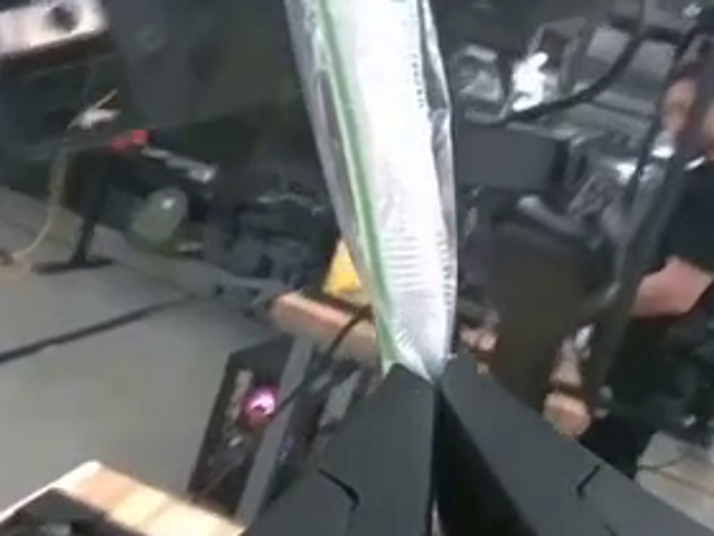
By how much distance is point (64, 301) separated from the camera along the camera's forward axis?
13.854ft

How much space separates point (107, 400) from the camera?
3240 mm

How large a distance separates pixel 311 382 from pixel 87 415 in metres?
1.349

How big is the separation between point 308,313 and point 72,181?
372.0 cm

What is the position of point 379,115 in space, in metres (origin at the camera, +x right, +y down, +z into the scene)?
(0.003, -0.020, 0.106)

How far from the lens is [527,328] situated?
55.4 cm

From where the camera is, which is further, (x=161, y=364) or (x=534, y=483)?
(x=161, y=364)

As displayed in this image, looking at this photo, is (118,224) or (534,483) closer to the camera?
(534,483)

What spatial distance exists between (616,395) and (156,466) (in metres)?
1.607

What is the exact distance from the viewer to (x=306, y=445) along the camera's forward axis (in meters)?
2.583

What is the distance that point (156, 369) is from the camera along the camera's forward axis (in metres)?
3.731

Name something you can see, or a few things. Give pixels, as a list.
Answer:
- clear wrapper [369,67]

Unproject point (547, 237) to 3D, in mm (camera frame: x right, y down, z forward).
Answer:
(122, -20, 524)

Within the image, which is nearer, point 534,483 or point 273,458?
point 534,483

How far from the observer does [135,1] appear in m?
0.170

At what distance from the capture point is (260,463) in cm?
215.9

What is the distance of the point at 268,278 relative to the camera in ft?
17.332

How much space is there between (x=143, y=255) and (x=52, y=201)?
68.8 centimetres
